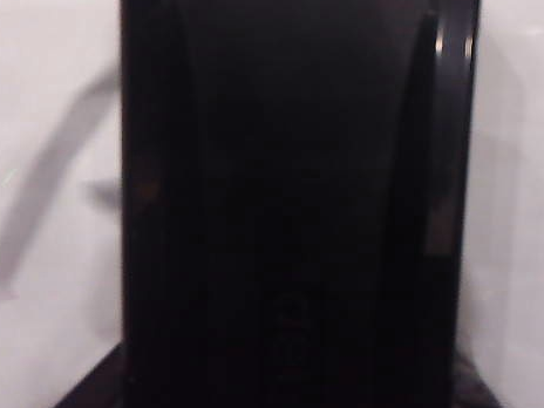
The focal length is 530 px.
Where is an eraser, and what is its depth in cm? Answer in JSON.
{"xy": [299, 167], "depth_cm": 7.0}
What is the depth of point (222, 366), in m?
0.07
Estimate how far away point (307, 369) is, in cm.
7.1
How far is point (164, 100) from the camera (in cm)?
6.7
